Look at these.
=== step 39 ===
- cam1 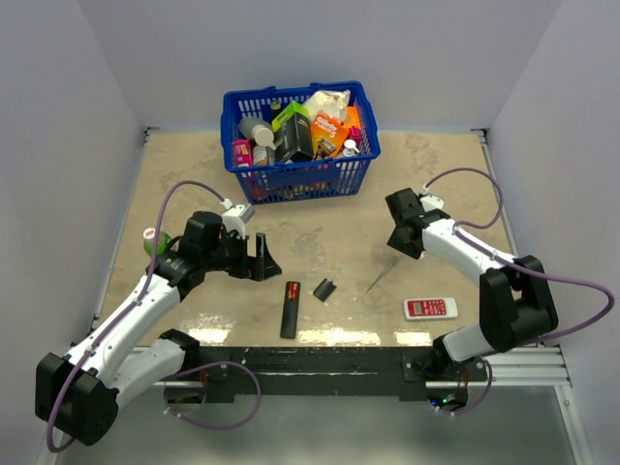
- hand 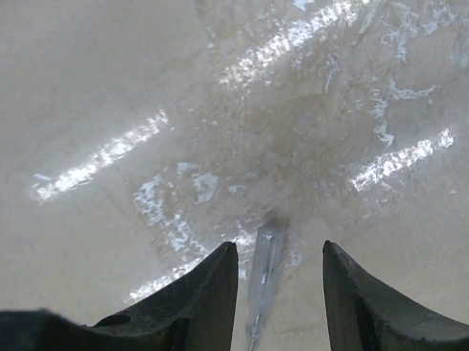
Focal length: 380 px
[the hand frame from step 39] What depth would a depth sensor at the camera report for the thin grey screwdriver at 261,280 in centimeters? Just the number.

21.4

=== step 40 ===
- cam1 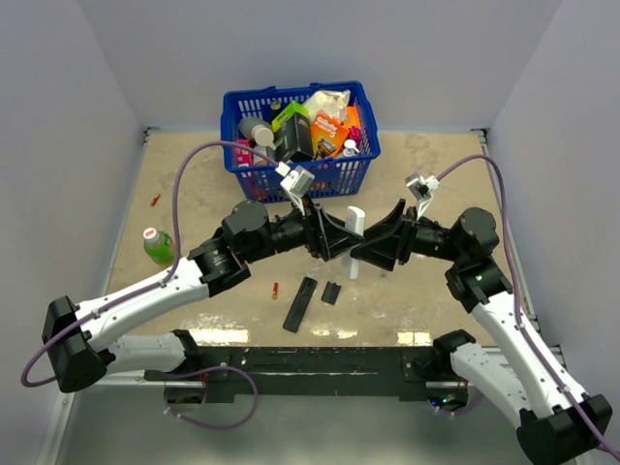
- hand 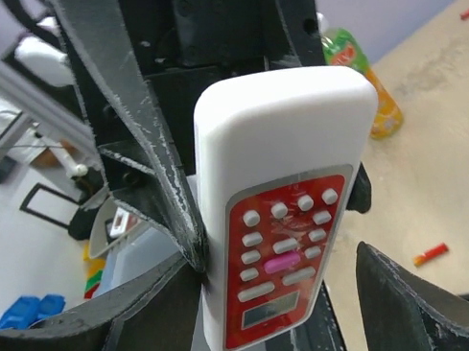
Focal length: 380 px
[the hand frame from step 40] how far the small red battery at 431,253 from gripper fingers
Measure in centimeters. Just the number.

34.9

